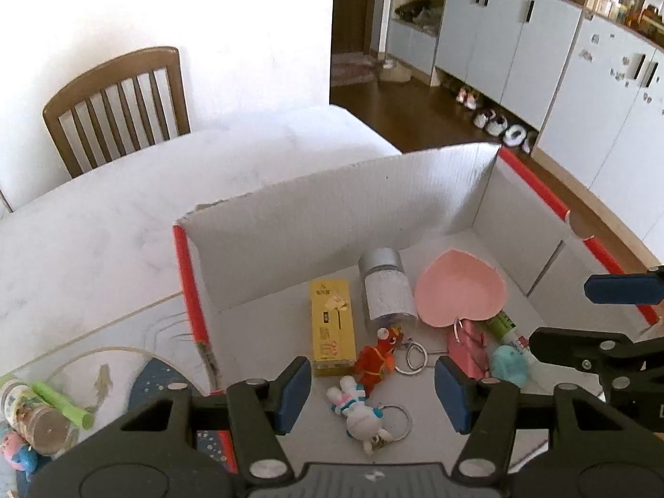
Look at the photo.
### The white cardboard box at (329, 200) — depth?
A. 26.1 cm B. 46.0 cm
A

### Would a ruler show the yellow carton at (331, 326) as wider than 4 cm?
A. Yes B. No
B

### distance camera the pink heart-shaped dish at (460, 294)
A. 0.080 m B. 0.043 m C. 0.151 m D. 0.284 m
D

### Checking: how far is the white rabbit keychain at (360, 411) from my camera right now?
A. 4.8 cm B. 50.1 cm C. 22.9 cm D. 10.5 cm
C

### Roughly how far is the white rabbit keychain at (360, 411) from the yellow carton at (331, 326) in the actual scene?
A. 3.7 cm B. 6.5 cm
B

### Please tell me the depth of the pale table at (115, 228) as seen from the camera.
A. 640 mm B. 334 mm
B

